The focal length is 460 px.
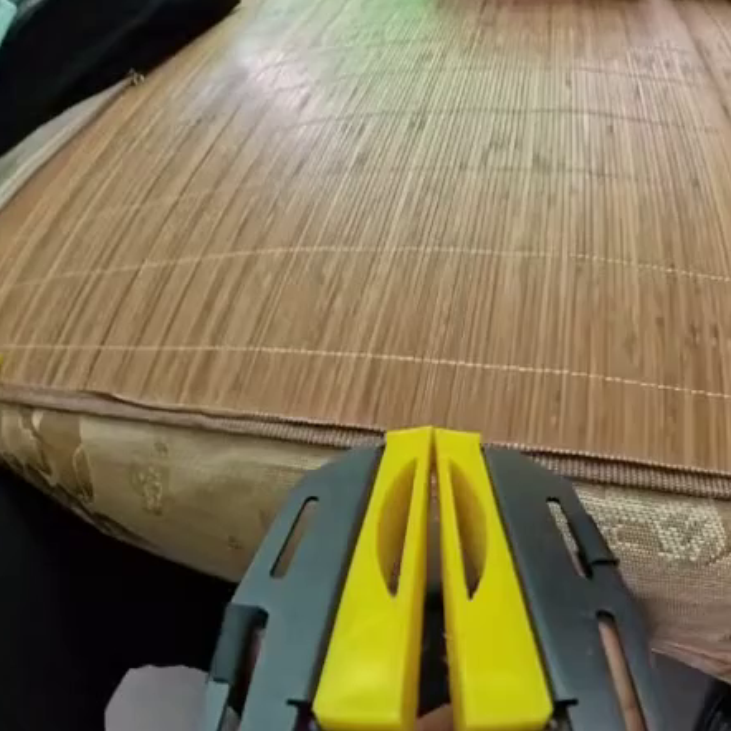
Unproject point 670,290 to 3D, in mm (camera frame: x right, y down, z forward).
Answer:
(150, -44, 198)

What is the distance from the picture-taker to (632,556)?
154 millimetres

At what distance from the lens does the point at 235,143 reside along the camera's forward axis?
0.366 m

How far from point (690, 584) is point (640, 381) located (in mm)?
93

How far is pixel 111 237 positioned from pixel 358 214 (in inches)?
8.84

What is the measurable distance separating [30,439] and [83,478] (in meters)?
0.065

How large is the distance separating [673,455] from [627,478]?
0.080 feet

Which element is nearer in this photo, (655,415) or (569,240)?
(655,415)

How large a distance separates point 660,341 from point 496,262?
9.3 cm

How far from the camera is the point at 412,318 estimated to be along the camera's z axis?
23.2 cm

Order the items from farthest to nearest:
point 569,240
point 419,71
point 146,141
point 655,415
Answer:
point 146,141, point 419,71, point 569,240, point 655,415

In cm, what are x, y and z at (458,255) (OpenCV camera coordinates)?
(4.9, -6.0, 24.4)

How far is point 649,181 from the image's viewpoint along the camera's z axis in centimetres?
23.5

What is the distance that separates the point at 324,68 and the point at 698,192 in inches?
13.17

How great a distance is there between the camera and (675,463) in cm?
16.0

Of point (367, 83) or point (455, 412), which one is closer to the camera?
point (455, 412)

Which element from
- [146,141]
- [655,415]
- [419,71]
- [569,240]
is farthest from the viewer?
[146,141]

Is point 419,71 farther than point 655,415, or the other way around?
point 419,71

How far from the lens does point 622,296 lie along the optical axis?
20.4 cm

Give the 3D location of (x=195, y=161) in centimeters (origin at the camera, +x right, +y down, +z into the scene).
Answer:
(-14.8, -17.8, 37.4)

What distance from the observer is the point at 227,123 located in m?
0.393

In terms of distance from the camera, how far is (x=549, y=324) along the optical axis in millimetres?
208

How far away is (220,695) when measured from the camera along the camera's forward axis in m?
0.058
